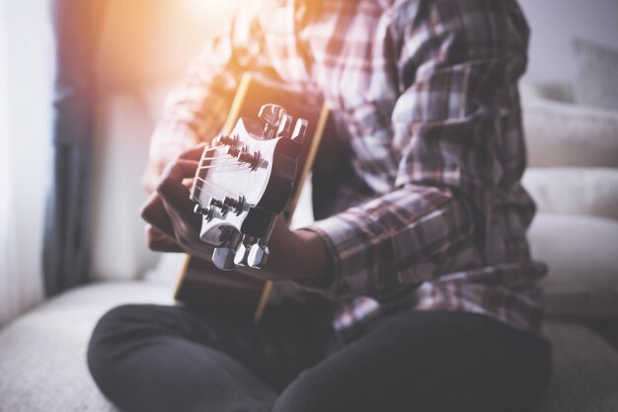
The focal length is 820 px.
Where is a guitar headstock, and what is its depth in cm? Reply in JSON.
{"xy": [247, 185], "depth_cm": 71.0}
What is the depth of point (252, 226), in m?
0.70
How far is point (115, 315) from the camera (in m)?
1.03
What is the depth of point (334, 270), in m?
0.85
